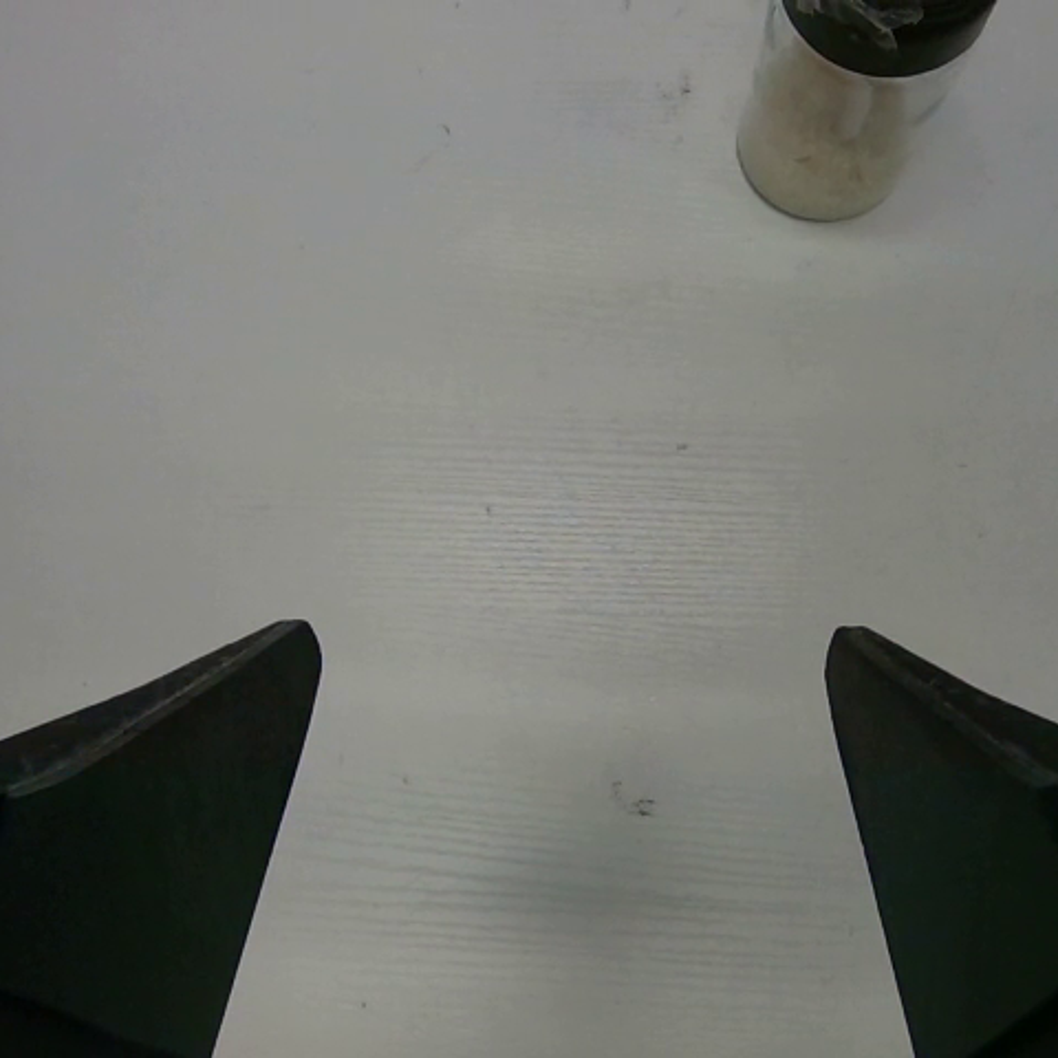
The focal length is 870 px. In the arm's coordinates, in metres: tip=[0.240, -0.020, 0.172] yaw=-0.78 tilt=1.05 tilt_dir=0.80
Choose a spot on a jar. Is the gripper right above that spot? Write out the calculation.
Jar: pixel (856, 71)
Spot straight below the gripper: (588, 664)
Offset right in the picture ≈ 0.076 m
Offset up in the picture ≈ 0.165 m
Picture right, in the arm's axes = (cos(yaw), sin(yaw)) = (cos(-0.78), sin(-0.78)) = (0.711, -0.703)
Picture up, in the arm's axes = (-sin(yaw), cos(yaw)) = (0.703, 0.711)
Move = offset right × picture right + offset up × picture up = 0.076 × (0.711, -0.703) + 0.165 × (0.703, 0.711) = (0.170, 0.064) m
Goal = tip + move = (0.240, -0.020) + (0.170, 0.064) = (0.410, 0.044) m
Length of the move = √(0.170² + 0.064²) = 0.182 m
Lined up (within 0.02 m)? 0.182 ≥ 0.02, so no
